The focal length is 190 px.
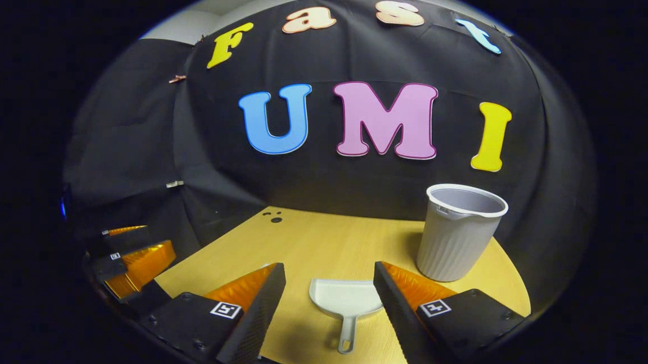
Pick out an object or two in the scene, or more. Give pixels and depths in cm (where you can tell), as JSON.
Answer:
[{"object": "dustpan", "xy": [347, 303]}, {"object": "ribbed garbage bin", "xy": [456, 234], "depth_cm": 24.0}]

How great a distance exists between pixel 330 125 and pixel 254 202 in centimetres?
42.1

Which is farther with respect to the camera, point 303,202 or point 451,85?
point 303,202

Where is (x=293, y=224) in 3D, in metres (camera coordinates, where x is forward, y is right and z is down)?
(0.567, -0.100, 0.158)

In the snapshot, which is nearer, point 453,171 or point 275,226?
point 453,171

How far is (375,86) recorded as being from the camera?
36.2 centimetres

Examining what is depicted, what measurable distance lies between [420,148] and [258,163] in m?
0.49

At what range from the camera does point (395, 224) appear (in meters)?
0.52

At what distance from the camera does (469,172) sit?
0.38 metres

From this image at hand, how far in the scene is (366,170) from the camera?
479 millimetres

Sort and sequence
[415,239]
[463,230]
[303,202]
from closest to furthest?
1. [463,230]
2. [415,239]
3. [303,202]

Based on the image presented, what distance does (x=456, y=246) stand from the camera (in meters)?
0.24

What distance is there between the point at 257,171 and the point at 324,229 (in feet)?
1.01

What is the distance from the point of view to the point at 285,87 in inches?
16.56

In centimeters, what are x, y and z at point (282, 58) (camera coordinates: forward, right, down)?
(37.7, -11.7, -38.8)

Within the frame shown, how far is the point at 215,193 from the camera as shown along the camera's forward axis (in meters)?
0.61

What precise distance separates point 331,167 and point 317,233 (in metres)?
0.22

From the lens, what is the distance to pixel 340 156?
18.89 inches
